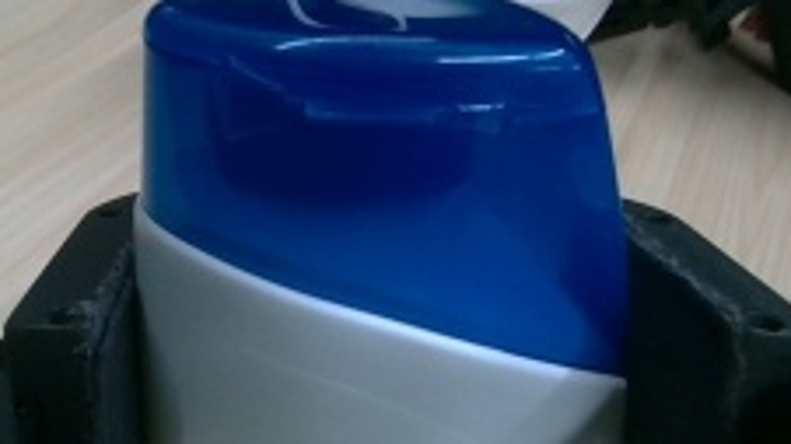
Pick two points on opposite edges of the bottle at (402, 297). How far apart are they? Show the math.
Actual span ≈ 5.1 cm
Endpoints: (141, 297), (624, 297)
Span in pixels = 624 − 141 = 483 px
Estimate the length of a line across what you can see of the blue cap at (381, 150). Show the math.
Actual span ≈ 4.9 cm
Endpoints: (147, 104), (617, 198)
Span in pixels = √((617 − 147)² + (198 − 104)²) = 479 px
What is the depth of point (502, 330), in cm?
7.5
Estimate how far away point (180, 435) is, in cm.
8.1
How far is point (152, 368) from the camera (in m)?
0.08
